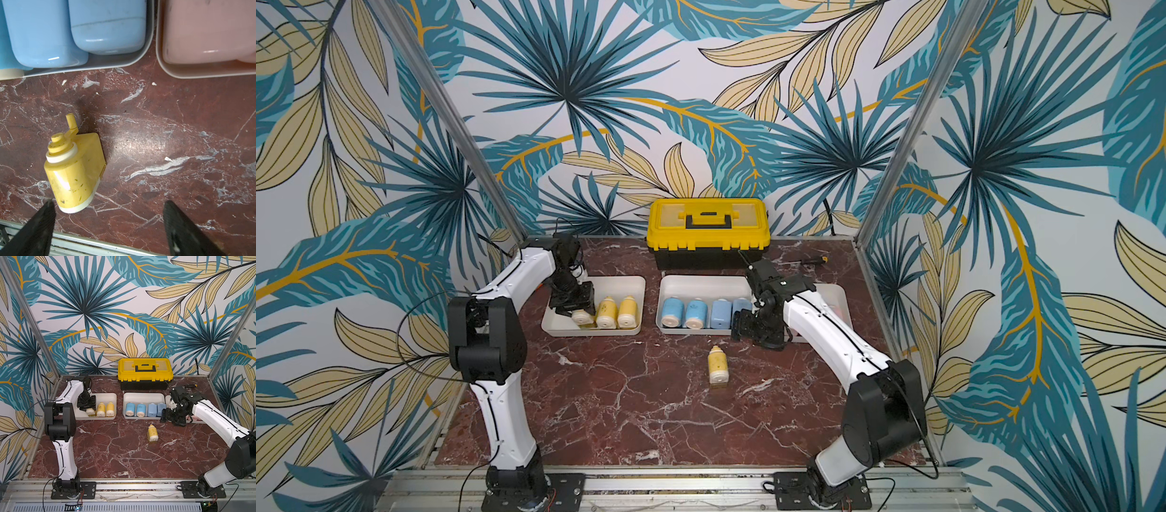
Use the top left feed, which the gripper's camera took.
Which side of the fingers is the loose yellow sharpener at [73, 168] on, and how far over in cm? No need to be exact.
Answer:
Left 4 centimetres
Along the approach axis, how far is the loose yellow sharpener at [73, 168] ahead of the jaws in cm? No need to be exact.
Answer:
About 6 centimetres
